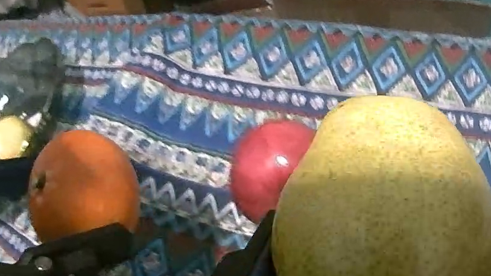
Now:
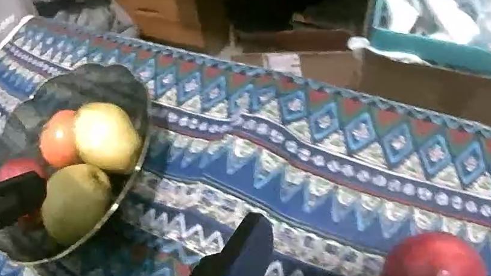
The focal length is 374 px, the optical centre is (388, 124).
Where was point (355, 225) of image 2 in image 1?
[227, 136]
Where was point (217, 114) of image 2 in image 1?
[120, 61]
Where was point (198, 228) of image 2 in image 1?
hidden
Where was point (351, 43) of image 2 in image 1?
out of view
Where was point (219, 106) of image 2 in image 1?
[122, 55]
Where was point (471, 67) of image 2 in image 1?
out of view
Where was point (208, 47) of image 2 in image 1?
hidden
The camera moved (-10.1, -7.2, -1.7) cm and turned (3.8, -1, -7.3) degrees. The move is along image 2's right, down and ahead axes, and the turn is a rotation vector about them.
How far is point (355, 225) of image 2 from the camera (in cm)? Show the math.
In image 1: (227, 136)
Lens distortion: too large to triangulate
Depth by eye ~ 30.4 cm
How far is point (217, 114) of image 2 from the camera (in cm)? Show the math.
In image 1: (120, 61)
Lens distortion: too large to triangulate
Depth by eye ~ 35.3 cm
